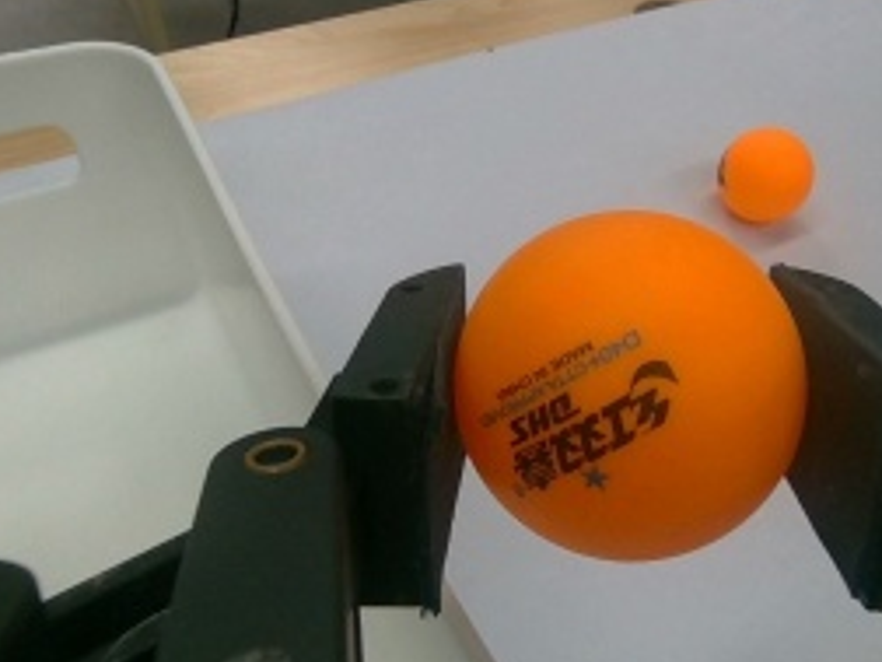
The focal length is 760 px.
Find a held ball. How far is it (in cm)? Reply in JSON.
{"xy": [631, 383], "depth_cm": 8.2}
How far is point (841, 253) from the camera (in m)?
0.330
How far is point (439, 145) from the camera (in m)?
0.359
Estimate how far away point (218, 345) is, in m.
0.267
